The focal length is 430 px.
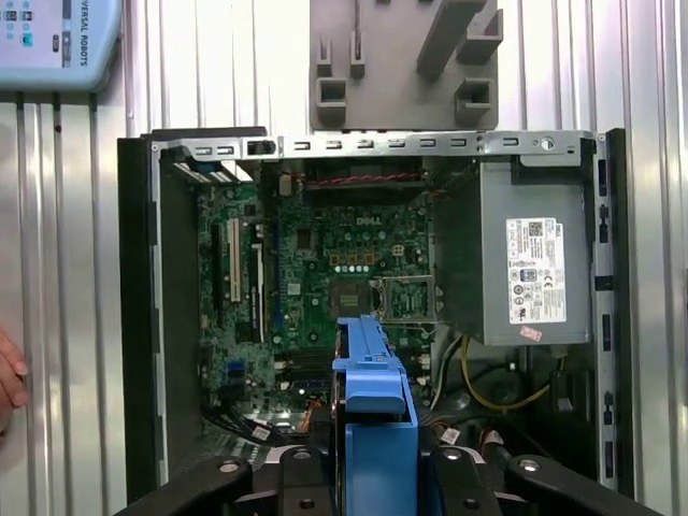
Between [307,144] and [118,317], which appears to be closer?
[307,144]

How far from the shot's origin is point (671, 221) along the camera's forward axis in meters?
0.48

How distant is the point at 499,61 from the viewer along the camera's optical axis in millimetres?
478

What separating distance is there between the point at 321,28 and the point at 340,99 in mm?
87

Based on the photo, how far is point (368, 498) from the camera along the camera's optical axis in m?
0.12

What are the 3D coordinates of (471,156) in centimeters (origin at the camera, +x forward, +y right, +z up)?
(30.6, 9.3, 7.7)

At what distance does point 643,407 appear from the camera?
47.9 cm

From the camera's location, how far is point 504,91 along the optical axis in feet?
1.57

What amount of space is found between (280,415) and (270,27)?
0.42 metres

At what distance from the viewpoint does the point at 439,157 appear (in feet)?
1.01

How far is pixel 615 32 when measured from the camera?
0.48 meters

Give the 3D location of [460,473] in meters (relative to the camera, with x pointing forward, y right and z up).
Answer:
(0.104, 0.029, -0.052)

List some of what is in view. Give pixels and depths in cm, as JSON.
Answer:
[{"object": "grey power-supply box", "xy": [532, 270], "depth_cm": 31.5}, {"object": "board", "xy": [355, 270], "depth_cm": 45.3}, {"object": "blue bracket", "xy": [375, 388], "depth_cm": 12.9}]

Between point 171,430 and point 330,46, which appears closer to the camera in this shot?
point 171,430

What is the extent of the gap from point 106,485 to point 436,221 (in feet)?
1.52

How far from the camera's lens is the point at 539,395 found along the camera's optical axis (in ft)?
1.29

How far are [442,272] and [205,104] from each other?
316 mm
